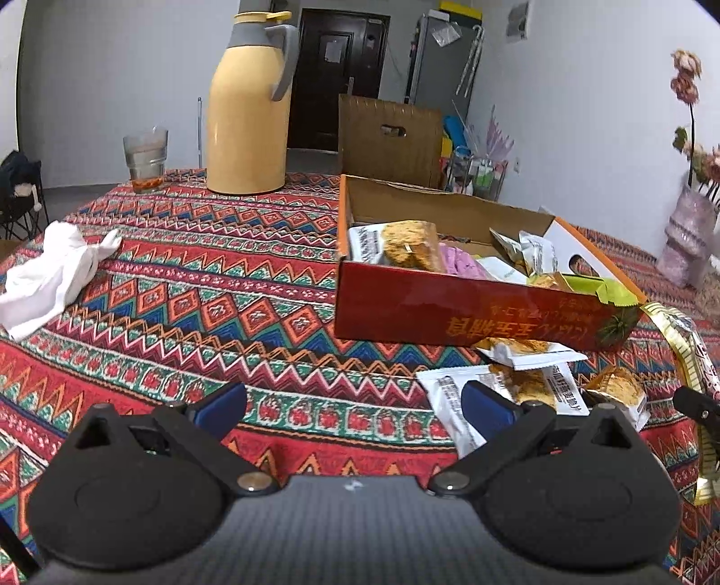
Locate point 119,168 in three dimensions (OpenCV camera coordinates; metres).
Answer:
(-2.206, -1.242, 2.397)

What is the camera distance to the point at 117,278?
11.17 inches

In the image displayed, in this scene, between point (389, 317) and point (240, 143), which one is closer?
point (389, 317)

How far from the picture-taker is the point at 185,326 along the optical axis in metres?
0.25

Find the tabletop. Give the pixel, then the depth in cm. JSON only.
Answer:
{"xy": [202, 315], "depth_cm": 26.2}

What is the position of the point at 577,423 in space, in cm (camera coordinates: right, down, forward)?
(6.7, 3.7, 8.0)

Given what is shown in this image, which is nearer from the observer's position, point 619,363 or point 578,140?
point 619,363

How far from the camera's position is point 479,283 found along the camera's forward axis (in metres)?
0.23

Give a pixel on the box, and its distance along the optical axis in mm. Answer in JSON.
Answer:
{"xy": [472, 311], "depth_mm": 247}

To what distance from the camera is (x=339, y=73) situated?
12.603 ft

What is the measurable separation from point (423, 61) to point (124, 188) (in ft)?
9.20

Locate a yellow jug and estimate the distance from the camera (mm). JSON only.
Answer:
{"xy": [249, 104], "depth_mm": 428}

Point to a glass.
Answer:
(146, 158)

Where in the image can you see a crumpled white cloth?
[54,275]

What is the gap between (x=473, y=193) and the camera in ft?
6.63

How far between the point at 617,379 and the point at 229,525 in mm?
304

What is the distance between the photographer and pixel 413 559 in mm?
39

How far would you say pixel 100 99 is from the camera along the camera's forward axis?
1976 millimetres

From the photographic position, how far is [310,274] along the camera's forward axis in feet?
1.10

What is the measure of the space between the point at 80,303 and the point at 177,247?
0.14 metres

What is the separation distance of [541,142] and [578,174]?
0.40 metres

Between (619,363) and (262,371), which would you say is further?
(619,363)
